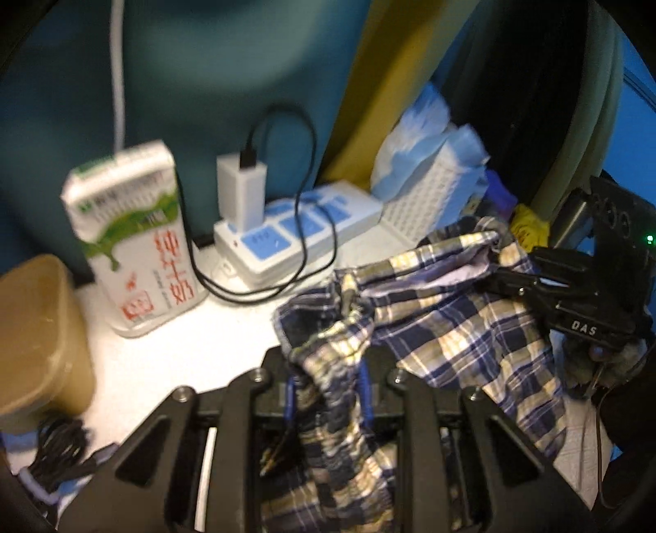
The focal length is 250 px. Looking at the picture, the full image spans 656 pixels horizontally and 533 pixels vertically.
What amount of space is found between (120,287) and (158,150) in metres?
0.089

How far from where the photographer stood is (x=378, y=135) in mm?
255

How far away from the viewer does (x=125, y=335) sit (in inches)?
5.34

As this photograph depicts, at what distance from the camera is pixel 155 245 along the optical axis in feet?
0.412

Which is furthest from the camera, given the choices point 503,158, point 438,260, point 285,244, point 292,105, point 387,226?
point 503,158

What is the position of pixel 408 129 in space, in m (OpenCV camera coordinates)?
(0.091, -0.154, 0.248)

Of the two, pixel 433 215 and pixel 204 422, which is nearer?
pixel 204 422

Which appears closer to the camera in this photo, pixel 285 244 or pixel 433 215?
pixel 285 244

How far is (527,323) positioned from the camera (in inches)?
5.73

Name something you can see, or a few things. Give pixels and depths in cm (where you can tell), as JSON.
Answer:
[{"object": "tan lidded tub", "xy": [37, 335]}, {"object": "plaid pants", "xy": [443, 311]}, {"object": "power strip", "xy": [295, 238], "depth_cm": 22.4}, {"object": "milk carton", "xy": [135, 242], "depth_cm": 11.4}]

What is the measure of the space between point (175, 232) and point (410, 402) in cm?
14.9

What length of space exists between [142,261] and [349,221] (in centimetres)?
20.2

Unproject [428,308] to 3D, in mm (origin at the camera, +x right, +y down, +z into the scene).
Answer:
(59, 26, 139)

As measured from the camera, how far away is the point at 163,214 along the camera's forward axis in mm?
119

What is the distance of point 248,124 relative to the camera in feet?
0.537

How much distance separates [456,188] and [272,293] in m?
0.221

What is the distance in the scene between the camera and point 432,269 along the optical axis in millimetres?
139

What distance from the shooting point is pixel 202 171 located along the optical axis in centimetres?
17.8
